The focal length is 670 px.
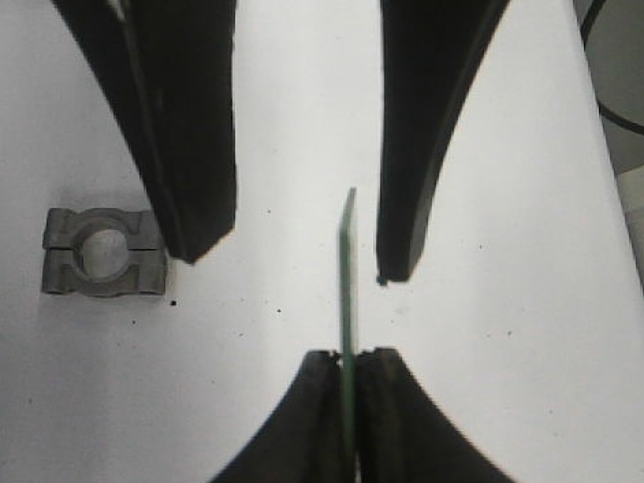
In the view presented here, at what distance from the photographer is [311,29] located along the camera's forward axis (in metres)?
0.356

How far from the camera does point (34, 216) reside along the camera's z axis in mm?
333

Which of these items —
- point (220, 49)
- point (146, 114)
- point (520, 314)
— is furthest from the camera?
point (520, 314)

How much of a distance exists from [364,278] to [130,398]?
0.119 meters

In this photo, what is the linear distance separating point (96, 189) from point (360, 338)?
0.148 m

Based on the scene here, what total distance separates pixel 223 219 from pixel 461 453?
0.081m

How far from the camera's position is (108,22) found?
8.8cm

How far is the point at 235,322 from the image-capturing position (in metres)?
0.314

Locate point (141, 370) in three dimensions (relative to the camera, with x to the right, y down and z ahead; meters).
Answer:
(-0.082, 0.058, 0.310)

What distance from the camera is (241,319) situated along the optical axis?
1.031ft

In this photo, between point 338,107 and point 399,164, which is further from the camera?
point 338,107

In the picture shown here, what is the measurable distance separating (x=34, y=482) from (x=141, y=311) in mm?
84

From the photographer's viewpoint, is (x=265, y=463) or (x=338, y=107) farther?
(x=338, y=107)

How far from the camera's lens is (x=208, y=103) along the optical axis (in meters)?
0.121

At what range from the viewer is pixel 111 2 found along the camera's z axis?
0.086m

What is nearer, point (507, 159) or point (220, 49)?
point (220, 49)

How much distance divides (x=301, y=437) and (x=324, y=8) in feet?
1.029

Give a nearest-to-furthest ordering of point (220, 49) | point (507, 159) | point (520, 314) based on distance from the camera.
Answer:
1. point (220, 49)
2. point (520, 314)
3. point (507, 159)

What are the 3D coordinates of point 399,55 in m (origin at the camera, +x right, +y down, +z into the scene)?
(0.011, -0.026, 0.093)

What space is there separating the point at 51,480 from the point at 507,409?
0.201 m

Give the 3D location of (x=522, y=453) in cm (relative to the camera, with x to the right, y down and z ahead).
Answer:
(8.8, 9.3, 29.2)

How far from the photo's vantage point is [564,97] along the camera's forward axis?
340 mm

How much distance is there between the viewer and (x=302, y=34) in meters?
0.355
